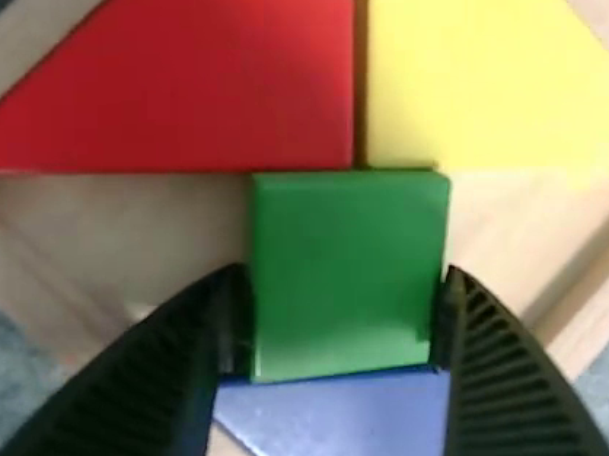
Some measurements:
The camera sees the large red triangle at (216, 64) at a depth of 111 millimeters.
The green square at (348, 273) is approximately 33 millimeters in width.
Measured from the camera, the large yellow triangle at (477, 51) is 122 millimeters away.
